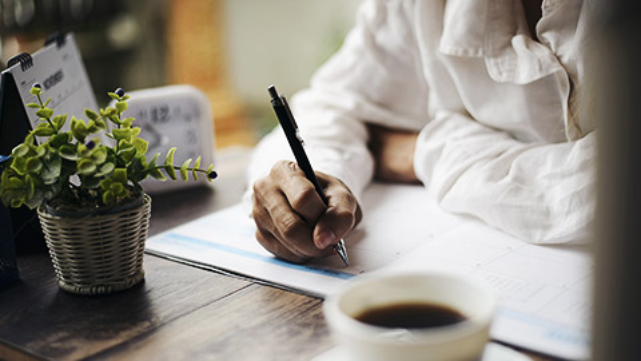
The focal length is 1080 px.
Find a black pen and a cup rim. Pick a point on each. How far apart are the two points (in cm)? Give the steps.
Black pen: at (299, 151), depth ≈ 81.4 cm
Cup rim: at (414, 334), depth ≈ 60.4 cm
Offset in the image plane ≈ 12.7 cm
Depth offset = 81.4 - 60.4 = 21.0 cm
Distance = sqrt(offset in the image plane^2 + depth offset^2) = sqrt(12.7^2 + 21.0^2) = 24.5 cm
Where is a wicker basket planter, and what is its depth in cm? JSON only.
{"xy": [98, 246], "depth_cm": 74.0}
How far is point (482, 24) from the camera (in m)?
0.889
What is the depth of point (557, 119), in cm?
87.8
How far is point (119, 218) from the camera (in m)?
0.738
